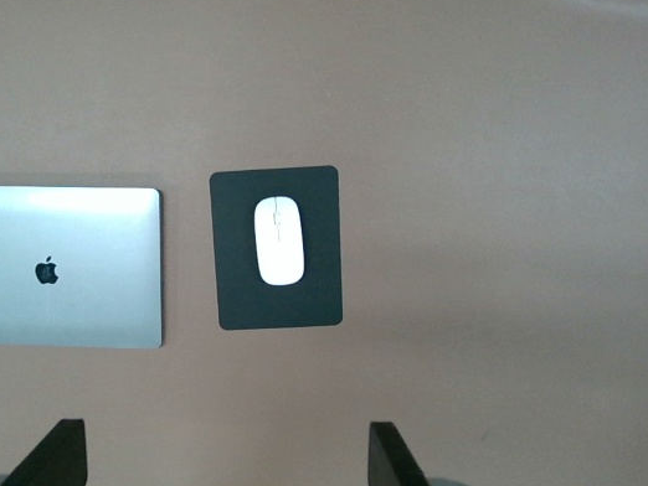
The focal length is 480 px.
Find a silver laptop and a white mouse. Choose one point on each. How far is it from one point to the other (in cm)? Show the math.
Silver laptop: pixel (47, 265), depth ≈ 63.0 cm
White mouse: pixel (276, 216), depth ≈ 60.1 cm
Offset in the image plane ≈ 30.5 cm
Depth offset = 63.0 − 60.1 = 2.9 cm
Straight-line distance = √(offset in the image plane² + depth offset²) = √(30.5² + 2.9²) = 30.6 cm
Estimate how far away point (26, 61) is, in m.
0.60
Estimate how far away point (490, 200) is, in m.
0.62
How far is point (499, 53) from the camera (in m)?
0.59
